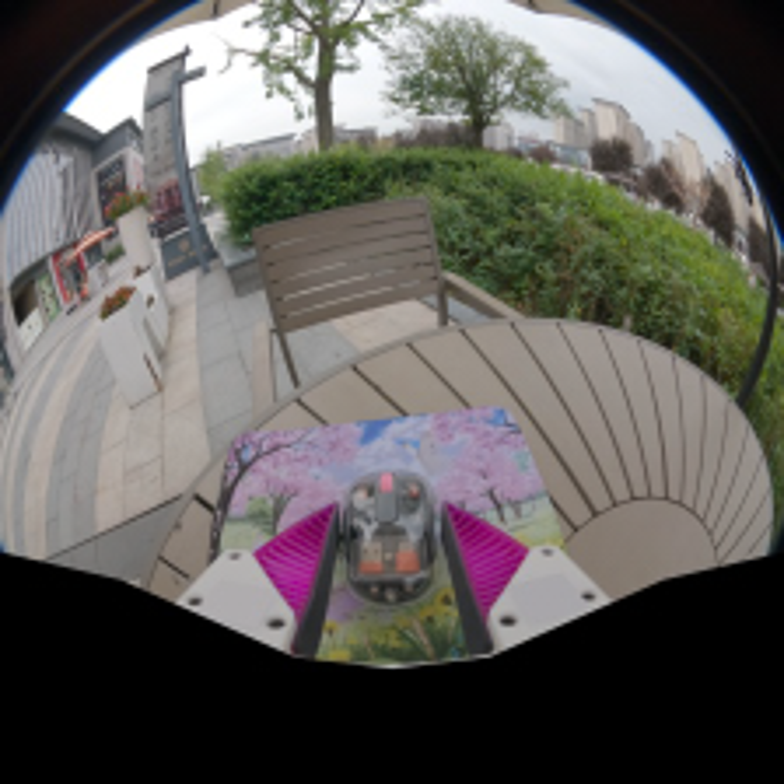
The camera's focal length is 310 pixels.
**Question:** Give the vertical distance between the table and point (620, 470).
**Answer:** It's 0.0 centimetres up.

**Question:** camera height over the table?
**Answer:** The camera is at 22.2 centimetres.

